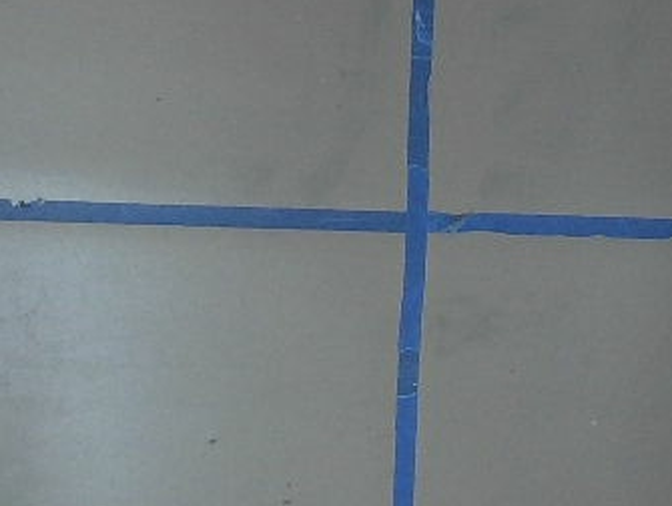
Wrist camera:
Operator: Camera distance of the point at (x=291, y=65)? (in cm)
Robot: About 42.8 cm
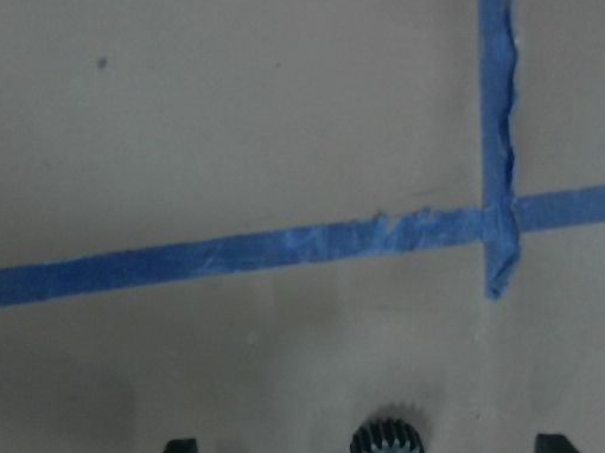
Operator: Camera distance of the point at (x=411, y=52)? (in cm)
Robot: About 13.3 cm
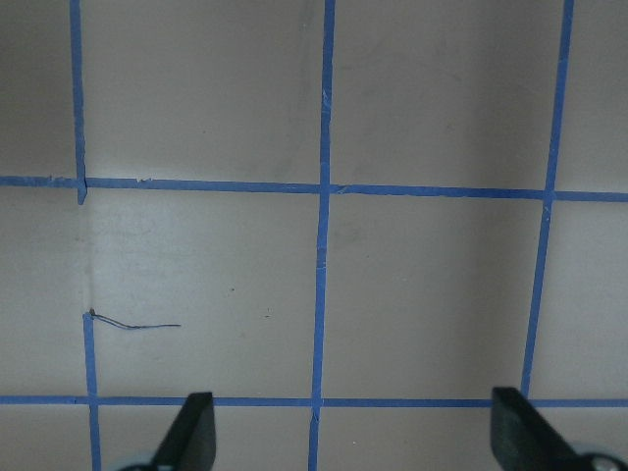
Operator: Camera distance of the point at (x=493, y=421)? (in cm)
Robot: About 14.4 cm
